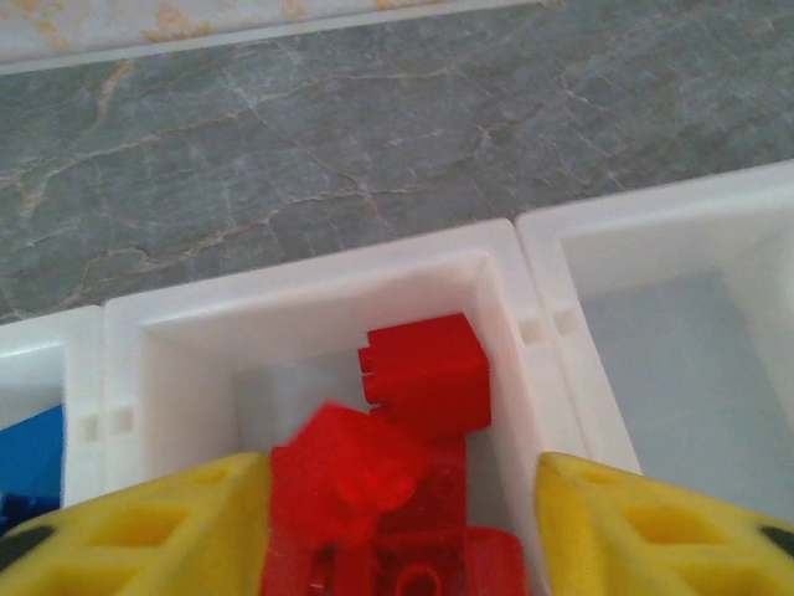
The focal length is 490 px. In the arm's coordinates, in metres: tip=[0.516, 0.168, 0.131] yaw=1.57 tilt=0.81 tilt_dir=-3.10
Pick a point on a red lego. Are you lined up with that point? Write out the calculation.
Red lego: at (426, 366)
Where the gripper would land if it went straight down: (414, 476)
Gap right in the picture ≈ 0.005 m
Gap up in the picture ≈ 0.035 m
Picture right, in the arm's axes = (cos(yaw), sin(yaw)) = (cos(1.57), sin(1.57)) = (0.001, 1.000)
Picture up, in the arm's axes = (-sin(yaw), cos(yaw)) = (-1.000, 0.001)
Move = gap right * picture right + gap up * picture up = 0.005 * (0.001, 1.000) + 0.035 * (-1.000, 0.001) = (-0.035, 0.005) m
Goal = tip + move = (0.516, 0.168) + (-0.035, 0.005) = (0.481, 0.173) m
Length of the move = sqrt((-0.035)^2 + 0.005^2) = 0.035 m
Lined up (within 0.02 m)? 0.035 >= 0.02, so no
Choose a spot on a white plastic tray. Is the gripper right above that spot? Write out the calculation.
White plastic tray: at (665, 282)
Where the gripper would land if it went straight down: (414, 476)
Gap right in the picture ≈ 0.115 m
Gap up in the picture ≈ 0.081 m
Picture right, in the arm's axes = (cos(yaw), sin(yaw)) = (cos(1.57), sin(1.57)) = (0.001, 1.000)
Picture up, in the arm's axes = (-sin(yaw), cos(yaw)) = (-1.000, 0.001)
Move = gap right * picture right + gap up * picture up = 0.115 * (0.001, 1.000) + 0.081 * (-1.000, 0.001) = (-0.081, 0.115) m
Goal = tip + move = (0.516, 0.168) + (-0.081, 0.115) = (0.435, 0.283) m
Length of the move = sqrt((-0.081)^2 + 0.115^2) = 0.141 m
Lined up (within 0.02 m)? 0.141 >= 0.02, so no
